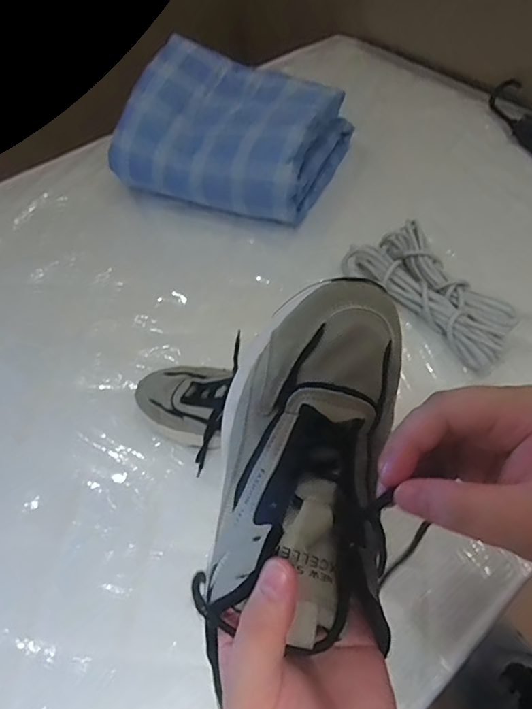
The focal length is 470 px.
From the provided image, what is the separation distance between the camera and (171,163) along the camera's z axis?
0.81m

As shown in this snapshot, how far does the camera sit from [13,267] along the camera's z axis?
2.695ft

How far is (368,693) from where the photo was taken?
224mm

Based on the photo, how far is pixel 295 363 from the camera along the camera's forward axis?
0.907 ft

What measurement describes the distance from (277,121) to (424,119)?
388 mm

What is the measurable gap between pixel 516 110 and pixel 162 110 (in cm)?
70.3

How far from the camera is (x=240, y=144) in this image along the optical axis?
772 mm

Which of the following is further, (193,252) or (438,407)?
(193,252)

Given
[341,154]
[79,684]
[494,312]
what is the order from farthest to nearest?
[341,154] > [494,312] > [79,684]

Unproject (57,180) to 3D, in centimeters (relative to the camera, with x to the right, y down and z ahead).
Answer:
(-41.8, -34.9, 94.6)

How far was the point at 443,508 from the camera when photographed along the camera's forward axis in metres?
0.21

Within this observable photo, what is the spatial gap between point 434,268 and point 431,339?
0.373 ft

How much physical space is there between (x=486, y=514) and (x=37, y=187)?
1006mm

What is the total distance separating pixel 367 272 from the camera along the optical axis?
29.26 inches

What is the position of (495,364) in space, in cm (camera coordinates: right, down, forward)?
(31.6, 1.4, 64.8)

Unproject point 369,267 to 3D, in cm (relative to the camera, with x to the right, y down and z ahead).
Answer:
(16.1, -13.6, 73.4)

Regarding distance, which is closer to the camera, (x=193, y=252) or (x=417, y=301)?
(x=417, y=301)

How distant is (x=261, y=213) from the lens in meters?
0.80

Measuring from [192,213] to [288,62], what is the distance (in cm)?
55.3

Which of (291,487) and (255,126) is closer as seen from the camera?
(291,487)

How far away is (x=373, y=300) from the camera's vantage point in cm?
27.9

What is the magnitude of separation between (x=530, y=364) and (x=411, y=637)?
392mm

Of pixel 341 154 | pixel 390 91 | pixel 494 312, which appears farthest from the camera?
pixel 390 91
